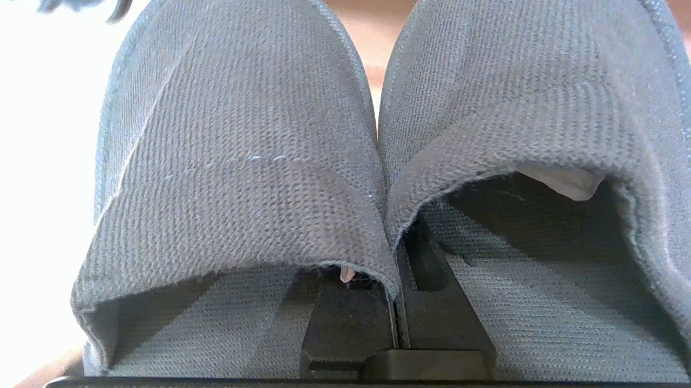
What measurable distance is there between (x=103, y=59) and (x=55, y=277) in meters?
0.350

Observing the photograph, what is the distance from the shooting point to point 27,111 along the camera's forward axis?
1.767 feet

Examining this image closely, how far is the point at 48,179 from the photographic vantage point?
1.768 ft

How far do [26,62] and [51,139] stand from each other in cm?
12.6

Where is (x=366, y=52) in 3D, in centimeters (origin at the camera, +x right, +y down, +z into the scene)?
(2.5, -17.8, 42.8)

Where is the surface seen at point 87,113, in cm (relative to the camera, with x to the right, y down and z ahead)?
(-40.5, -12.8, 53.6)

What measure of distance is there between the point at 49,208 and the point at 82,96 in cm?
18.4

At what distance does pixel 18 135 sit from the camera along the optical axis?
1.770ft

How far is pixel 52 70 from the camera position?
537 mm

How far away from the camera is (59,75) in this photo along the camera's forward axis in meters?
0.537

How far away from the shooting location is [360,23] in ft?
1.420

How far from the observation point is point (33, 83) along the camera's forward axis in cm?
53.8

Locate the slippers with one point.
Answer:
(374, 163)

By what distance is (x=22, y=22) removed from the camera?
46.1 centimetres

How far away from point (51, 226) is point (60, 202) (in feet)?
0.129
